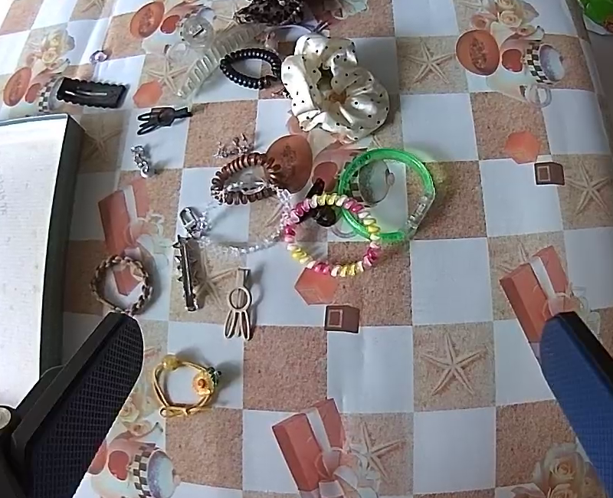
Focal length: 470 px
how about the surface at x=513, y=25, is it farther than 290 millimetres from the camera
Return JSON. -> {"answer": true}
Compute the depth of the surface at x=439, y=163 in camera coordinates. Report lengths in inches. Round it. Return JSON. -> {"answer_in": 15}
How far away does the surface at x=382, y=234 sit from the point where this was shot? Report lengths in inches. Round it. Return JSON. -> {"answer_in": 14}
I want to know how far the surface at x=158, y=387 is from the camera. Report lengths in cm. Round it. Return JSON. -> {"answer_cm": 36}
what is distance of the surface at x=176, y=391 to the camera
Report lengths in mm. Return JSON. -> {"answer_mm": 355}
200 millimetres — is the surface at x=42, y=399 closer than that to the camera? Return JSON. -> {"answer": true}
